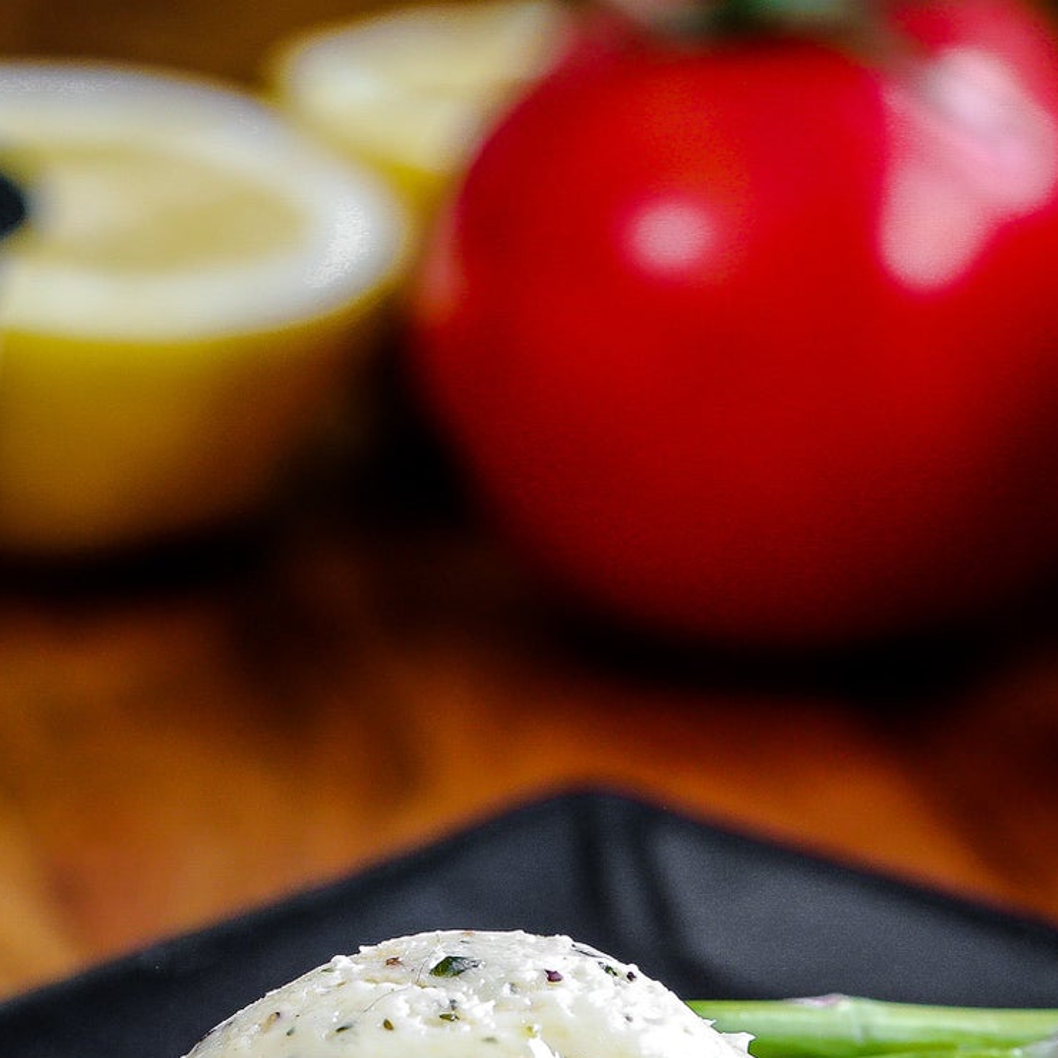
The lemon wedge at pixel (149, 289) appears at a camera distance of fifty-three centimetres.
